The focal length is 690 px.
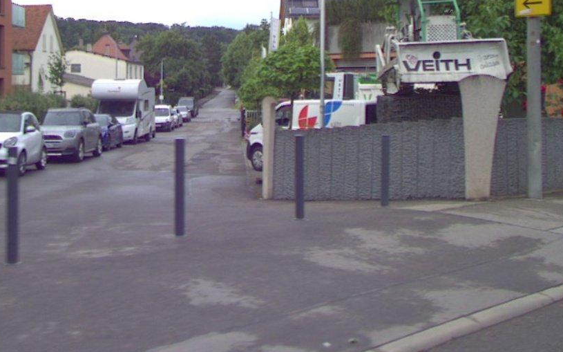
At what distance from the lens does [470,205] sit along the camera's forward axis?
8789mm

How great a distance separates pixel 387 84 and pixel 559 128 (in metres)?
3.67

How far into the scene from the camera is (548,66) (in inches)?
523

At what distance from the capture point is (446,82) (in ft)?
44.9

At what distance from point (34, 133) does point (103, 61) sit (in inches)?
2329

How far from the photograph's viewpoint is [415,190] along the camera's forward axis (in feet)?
35.0

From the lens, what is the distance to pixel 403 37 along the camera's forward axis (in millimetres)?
13157

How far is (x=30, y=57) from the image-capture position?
47.6 m

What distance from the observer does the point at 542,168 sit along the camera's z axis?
35.6 feet

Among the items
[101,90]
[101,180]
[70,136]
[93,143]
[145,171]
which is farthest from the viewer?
[101,90]

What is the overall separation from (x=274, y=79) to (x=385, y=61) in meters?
2.86

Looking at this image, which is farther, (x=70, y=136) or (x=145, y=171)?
(x=70, y=136)

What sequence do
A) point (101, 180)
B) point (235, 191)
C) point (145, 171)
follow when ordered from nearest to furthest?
point (235, 191) → point (101, 180) → point (145, 171)

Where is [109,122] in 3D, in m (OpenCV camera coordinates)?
(-6.84, -2.01, 26.67)

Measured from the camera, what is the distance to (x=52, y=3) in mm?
51094

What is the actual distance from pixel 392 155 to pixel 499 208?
1.41 m

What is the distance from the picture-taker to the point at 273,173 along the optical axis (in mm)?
12505

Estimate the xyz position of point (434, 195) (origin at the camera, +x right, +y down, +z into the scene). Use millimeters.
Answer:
(2119, 228, 10472)

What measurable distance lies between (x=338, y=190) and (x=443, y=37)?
2982 millimetres

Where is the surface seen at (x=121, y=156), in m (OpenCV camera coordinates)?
(-5.31, -0.57, 22.42)

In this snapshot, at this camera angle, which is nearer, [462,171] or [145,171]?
[462,171]

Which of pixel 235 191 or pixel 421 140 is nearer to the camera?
pixel 421 140

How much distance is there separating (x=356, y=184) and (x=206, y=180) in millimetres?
5315
